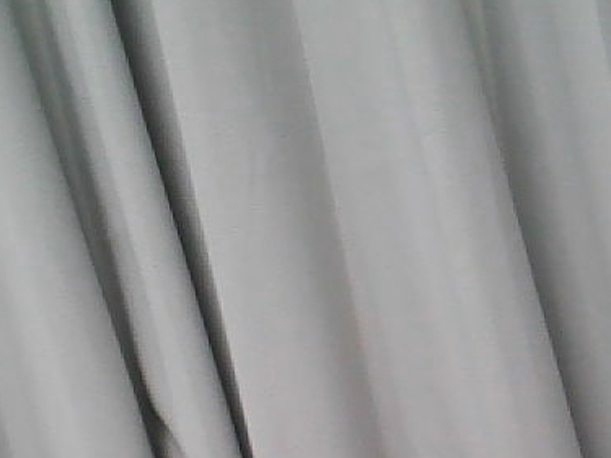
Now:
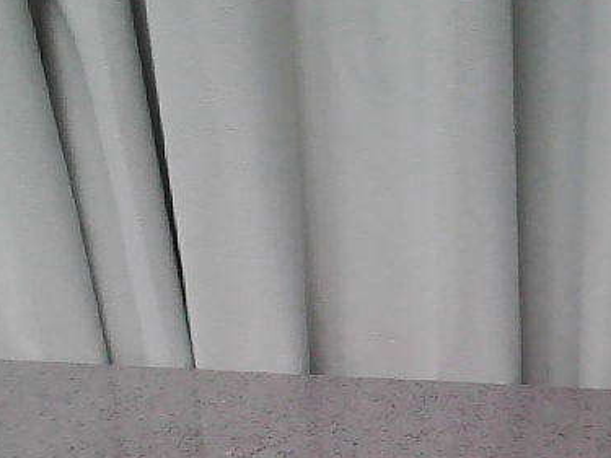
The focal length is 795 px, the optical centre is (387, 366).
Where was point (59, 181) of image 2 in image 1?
out of view
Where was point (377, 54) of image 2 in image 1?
[447, 435]
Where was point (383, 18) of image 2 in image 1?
[448, 406]
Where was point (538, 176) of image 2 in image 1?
out of view
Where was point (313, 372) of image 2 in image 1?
out of view
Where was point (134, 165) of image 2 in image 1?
out of view
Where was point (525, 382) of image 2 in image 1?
out of view
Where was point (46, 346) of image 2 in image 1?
out of view
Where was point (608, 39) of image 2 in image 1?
out of view
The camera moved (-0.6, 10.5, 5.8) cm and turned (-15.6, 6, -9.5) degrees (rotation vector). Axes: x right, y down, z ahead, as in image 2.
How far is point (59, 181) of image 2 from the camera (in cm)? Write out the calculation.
Match in image 1: out of view, so can't triangulate
Estimated depth ~ 62.9 cm
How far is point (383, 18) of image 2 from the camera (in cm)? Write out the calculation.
Match in image 1: (448, 406)
Lens distortion: small
Without the rotation = (448, 406) rotated by (15.6, -6, 9.5) degrees = (376, 190)
Parallax in y = 190 - 18 = 172 px
Pixels from centre = 190 - 366 = -176 px
Depth = (focal length * move down - pixels from centre * move ahead) / parallax = (795 * 10.5 - (-176) * 5.8) / 172 = (8347.5 - (-1020.8)) / 172 = 9368.3 / 172 = 54.5 cm
